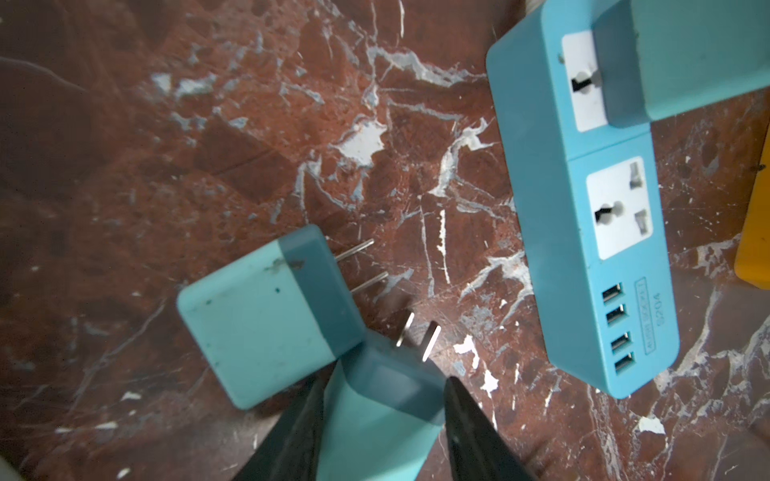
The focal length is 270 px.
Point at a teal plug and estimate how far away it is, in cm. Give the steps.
Location: (271, 314)
Edge pixels: (260, 248), (325, 364)
Size in pixels = √((325 - 260)² + (364 - 248)²) = 133 px
Real size ≈ 4.0 cm
Distance from the camera = focal length × real size / size in pixels = 270 × 4.0 / 133 = 8.1 cm
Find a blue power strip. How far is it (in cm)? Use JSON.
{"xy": [581, 166], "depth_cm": 10.7}
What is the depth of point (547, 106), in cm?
10.6
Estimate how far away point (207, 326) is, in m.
0.077
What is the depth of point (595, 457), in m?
0.162
